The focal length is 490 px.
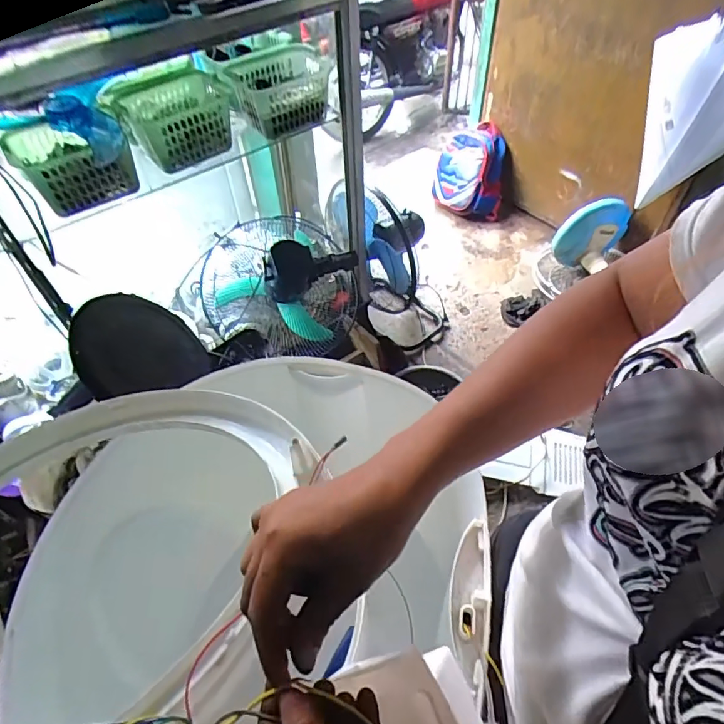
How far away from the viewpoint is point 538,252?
192.8 centimetres

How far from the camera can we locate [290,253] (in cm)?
120.4

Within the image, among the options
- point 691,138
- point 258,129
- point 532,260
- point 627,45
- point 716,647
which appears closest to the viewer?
point 716,647

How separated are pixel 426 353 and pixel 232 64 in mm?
993

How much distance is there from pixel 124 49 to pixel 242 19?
235 mm

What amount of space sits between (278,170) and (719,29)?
1190 millimetres

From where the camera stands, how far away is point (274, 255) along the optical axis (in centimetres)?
118.5

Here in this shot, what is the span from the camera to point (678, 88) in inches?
52.23

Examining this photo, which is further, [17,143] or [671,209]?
[671,209]

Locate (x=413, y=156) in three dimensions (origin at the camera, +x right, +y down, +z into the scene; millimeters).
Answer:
(261, -1039, 2498)

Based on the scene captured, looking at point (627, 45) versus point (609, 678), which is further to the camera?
point (627, 45)

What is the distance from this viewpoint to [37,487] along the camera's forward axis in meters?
1.069

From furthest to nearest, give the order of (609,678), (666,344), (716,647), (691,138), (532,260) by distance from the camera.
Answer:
(532,260) > (691,138) > (609,678) > (666,344) > (716,647)

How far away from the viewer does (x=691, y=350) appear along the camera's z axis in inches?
8.17

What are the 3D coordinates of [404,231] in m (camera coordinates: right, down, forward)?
(0.130, -0.395, 1.495)

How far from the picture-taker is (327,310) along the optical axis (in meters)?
1.559

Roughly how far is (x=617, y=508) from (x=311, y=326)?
47.64 inches

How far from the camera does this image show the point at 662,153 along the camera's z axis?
1.464 metres

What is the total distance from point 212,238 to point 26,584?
1.309m

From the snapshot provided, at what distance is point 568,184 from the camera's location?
1.855 meters

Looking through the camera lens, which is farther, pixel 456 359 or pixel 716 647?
pixel 456 359

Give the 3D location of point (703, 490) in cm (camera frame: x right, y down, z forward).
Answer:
(13.2, 5.0, 19.1)

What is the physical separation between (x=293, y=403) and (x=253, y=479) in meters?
0.132
